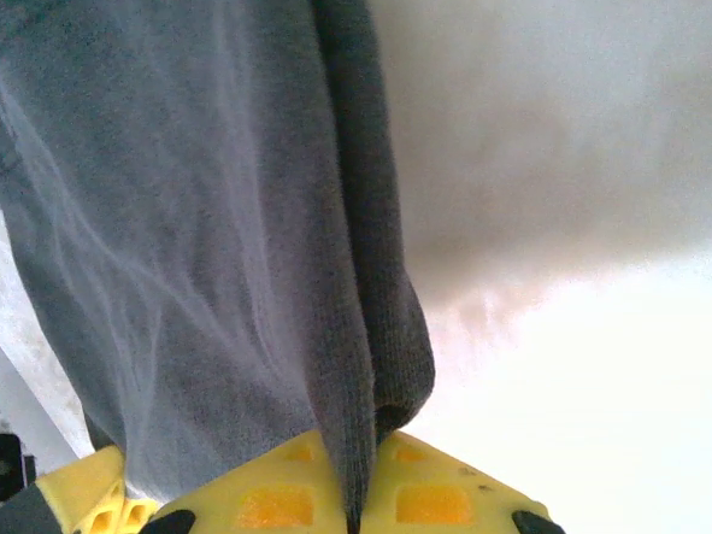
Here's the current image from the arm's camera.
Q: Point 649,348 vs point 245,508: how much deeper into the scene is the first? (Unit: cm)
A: 3.7 cm
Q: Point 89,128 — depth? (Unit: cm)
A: 17.9 cm
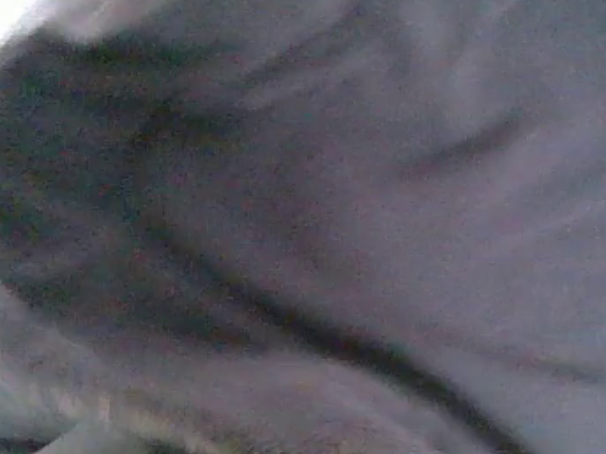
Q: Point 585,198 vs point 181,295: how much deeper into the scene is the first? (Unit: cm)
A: 6.7 cm
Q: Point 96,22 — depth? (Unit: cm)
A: 18.1 cm
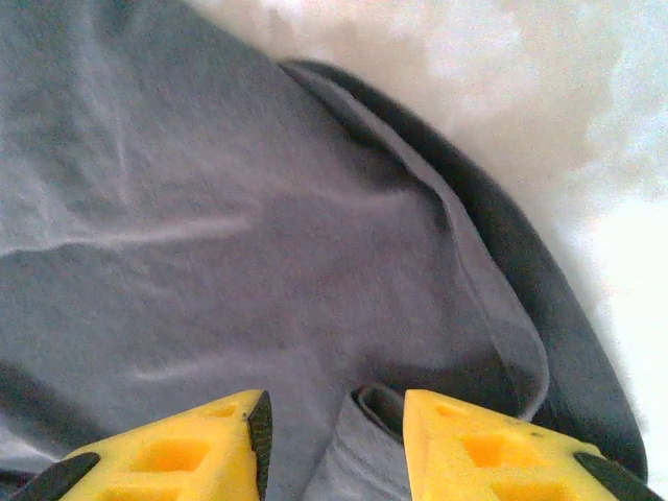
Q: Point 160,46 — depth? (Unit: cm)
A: 15.5 cm
